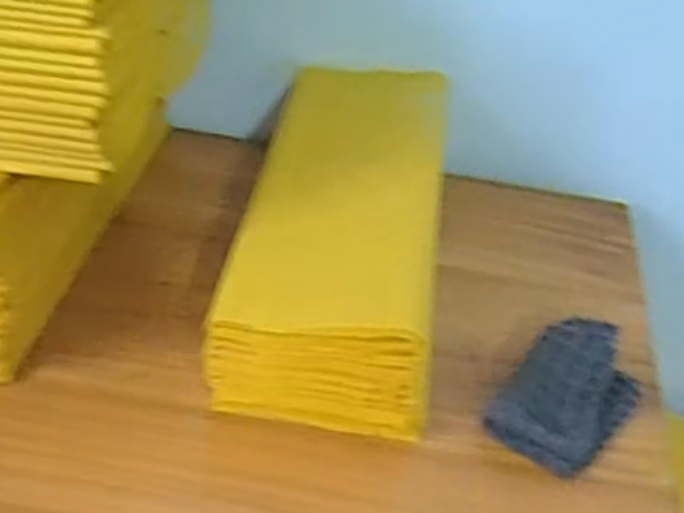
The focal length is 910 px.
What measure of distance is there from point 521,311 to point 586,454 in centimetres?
13.5

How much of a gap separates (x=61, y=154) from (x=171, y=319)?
145 millimetres

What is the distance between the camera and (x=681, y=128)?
1287 mm

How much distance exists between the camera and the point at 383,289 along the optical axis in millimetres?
521

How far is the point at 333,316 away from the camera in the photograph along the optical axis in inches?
20.07

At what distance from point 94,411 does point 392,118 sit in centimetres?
29.0

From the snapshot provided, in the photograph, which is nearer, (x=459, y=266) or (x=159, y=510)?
(x=159, y=510)

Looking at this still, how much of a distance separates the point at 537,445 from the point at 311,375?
0.138 meters

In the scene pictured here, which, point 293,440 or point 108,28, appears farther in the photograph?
point 293,440

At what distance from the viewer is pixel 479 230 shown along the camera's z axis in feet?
2.287

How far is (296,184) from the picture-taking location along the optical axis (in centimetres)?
59.6

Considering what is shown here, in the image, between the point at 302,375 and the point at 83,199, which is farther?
the point at 83,199

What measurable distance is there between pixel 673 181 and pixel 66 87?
1039mm

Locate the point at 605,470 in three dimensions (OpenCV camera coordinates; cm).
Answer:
(15.3, 12.4, 52.8)

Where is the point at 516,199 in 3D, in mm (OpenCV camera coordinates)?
(144, -47, 746)

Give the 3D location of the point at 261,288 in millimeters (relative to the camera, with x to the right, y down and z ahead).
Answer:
(-46, 18, 526)

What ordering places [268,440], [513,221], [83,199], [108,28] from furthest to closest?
[513,221]
[83,199]
[268,440]
[108,28]

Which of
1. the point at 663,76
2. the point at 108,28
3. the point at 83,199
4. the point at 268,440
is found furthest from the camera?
the point at 663,76

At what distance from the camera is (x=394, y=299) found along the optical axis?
52.0 centimetres

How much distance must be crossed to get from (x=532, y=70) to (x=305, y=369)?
3.317 ft

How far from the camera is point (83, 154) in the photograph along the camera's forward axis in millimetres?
496

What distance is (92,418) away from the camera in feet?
1.754

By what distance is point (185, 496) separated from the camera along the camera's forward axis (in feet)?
1.633
